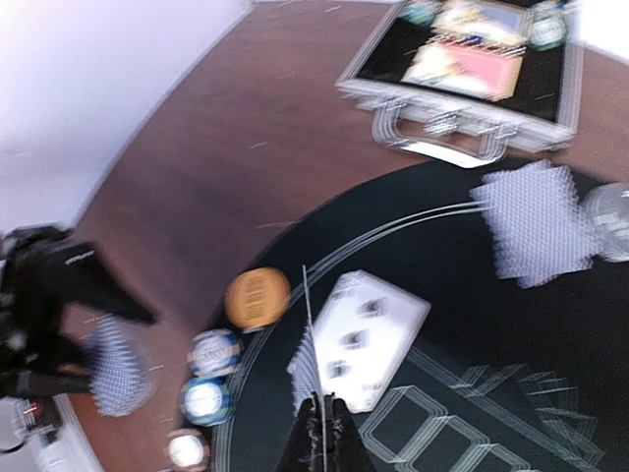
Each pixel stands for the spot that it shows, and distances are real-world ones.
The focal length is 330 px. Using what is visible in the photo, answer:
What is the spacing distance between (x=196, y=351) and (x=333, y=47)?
373mm

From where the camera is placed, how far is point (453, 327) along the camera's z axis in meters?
0.20

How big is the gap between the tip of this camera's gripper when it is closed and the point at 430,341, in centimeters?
13.6

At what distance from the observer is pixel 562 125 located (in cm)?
19.9

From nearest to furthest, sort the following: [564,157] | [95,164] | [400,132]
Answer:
[564,157], [400,132], [95,164]

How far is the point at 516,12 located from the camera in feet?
0.87

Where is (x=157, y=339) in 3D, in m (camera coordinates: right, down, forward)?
(-0.158, 0.104, 0.288)

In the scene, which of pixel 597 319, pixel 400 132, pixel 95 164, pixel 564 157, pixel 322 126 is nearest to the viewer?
pixel 597 319

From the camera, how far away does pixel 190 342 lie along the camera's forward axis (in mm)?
274

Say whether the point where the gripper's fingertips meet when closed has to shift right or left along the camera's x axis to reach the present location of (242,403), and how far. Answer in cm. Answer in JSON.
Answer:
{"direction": "left", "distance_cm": 6.2}

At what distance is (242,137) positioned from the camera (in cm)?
35.8

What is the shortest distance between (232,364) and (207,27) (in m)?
0.60

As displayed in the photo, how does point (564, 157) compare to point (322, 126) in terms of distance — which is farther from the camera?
point (322, 126)

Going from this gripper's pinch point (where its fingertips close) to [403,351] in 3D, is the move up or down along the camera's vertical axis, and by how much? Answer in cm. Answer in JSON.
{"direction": "down", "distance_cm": 2.5}

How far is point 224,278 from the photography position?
28.8 centimetres

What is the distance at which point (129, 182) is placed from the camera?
41.3 centimetres

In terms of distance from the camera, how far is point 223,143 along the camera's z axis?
36.7 centimetres

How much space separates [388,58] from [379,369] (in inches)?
10.93

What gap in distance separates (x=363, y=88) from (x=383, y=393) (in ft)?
0.83

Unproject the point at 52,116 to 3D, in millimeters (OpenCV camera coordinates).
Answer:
(-423, -185, 388)

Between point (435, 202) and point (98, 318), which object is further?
point (98, 318)

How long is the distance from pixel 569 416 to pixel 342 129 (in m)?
0.30

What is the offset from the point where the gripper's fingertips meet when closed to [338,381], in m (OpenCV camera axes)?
(0.012, 0.048, 0.124)

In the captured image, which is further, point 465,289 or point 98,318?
point 98,318

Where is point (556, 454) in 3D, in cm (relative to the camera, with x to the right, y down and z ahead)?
(15.2, 14.2, 14.3)

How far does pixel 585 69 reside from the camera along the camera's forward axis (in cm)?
24.1

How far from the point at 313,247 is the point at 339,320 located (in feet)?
0.21
